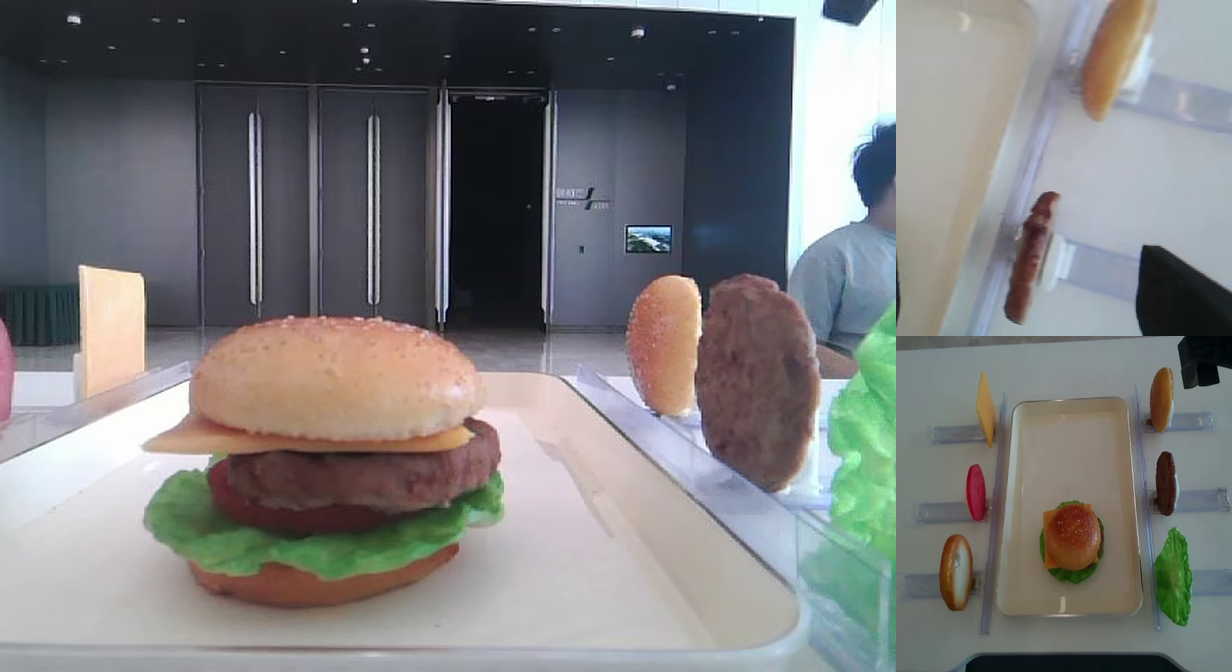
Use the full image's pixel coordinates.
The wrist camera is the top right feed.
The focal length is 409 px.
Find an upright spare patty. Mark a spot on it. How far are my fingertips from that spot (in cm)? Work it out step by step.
Where the fingertips would meet: at (1016, 272), depth ≈ 12.2 cm
Upright spare patty: at (1029, 256), depth ≈ 24.3 cm
Ahead = object depth - fingertip depth = 24.3 - 12.2 = 12.1 cm
Right of the fingertips ≈ 0.7 cm
Down from the fingertips ≈ 1.5 cm
Distance = sqrt(ahead^2 + right^2 + down^2) = sqrt(12.1^2 + 0.7^2 + 1.5^2) = 12.2 cm
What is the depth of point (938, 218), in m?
0.347
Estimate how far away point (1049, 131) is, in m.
0.343
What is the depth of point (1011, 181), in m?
0.344
